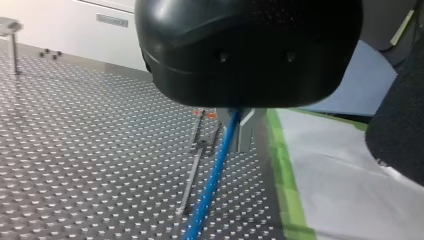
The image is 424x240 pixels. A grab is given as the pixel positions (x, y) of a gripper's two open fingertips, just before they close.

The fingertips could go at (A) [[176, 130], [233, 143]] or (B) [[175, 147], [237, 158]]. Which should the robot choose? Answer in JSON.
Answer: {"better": "A", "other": "misses"}

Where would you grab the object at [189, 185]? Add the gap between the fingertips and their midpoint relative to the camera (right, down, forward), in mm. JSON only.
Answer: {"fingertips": [[179, 134], [229, 138]], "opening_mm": 65, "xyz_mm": [-12, 9, 375]}

